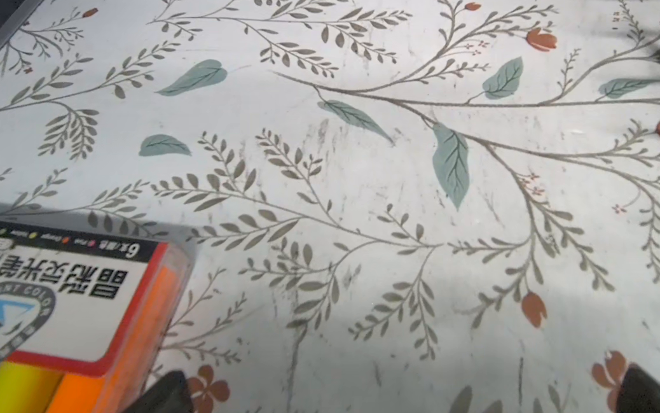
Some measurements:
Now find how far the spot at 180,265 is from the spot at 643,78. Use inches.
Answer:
about 8.3 in
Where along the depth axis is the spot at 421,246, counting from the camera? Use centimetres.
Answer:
about 15.7 cm
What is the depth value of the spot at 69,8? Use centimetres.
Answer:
about 26.0 cm
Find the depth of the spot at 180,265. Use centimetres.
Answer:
about 16.2 cm
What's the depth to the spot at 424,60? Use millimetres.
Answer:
about 202 mm
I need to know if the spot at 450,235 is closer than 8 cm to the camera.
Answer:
no
